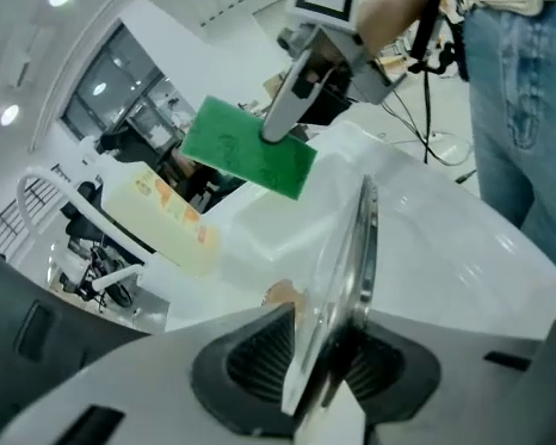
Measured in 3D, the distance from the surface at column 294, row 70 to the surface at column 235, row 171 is 12 centimeters.
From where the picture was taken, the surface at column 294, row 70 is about 14 centimeters away.
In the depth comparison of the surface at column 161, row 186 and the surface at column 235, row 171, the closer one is the surface at column 235, row 171.
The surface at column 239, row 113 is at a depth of 18 centimeters.
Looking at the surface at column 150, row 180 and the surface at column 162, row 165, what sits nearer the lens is the surface at column 150, row 180.
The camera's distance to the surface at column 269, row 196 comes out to 41 centimeters.
